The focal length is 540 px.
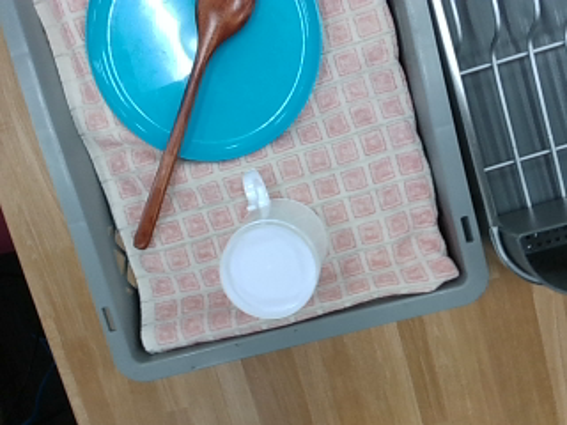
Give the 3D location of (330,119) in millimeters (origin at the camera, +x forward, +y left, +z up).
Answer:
(423, -30, 72)

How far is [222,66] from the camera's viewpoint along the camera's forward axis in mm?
413

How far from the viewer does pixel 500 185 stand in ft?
1.571

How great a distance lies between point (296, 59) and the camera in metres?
0.405

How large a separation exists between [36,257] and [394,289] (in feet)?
1.172

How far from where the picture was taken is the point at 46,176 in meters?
0.529

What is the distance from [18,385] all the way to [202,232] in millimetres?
1067

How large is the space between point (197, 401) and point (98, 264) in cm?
21.7

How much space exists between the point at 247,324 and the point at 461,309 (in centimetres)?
23.2

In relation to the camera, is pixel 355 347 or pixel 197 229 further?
pixel 355 347

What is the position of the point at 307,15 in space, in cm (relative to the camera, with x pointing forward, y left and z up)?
(39.6, -1.1, 14.3)

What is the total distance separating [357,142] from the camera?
1.371ft

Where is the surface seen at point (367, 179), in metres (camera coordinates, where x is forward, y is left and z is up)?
(0.423, -0.059, 0.025)

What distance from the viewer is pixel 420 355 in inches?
21.46

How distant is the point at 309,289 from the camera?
35.2 cm

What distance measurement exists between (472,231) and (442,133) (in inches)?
2.99

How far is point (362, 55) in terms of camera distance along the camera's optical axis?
408mm

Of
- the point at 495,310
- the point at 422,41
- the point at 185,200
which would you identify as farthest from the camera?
the point at 495,310

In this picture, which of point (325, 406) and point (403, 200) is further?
point (325, 406)

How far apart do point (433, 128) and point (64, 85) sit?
0.284 m

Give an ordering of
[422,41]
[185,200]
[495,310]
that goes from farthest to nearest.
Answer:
[495,310] > [185,200] > [422,41]

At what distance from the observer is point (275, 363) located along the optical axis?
552 mm
